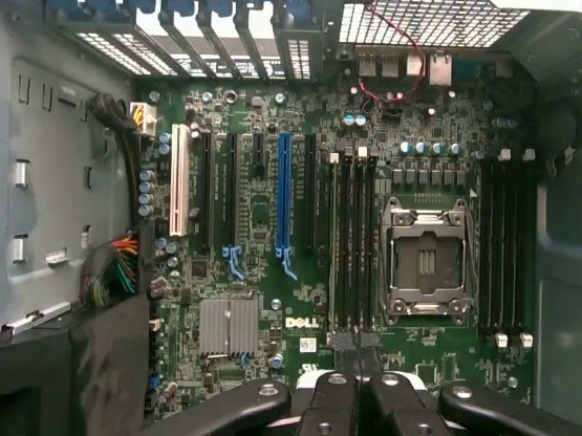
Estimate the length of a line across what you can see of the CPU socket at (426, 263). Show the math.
Actual span ≈ 8.5 cm
Opposite edges: (426, 210), (426, 314)
Apparent span = 314 − 210 = 104 px
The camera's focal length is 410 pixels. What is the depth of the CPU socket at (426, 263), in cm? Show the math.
Distance from the camera = focal length × actual span ÷ apparent span = 410 × 8.5 ÷ 104 = 33.5 cm
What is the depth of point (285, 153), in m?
0.33
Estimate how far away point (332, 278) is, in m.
0.33
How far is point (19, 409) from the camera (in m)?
0.20
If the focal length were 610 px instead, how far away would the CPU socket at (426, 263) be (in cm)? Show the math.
Distance from the camera = focal length × actual span ÷ apparent span = 610 × 8.5 ÷ 104 = 49.9 cm
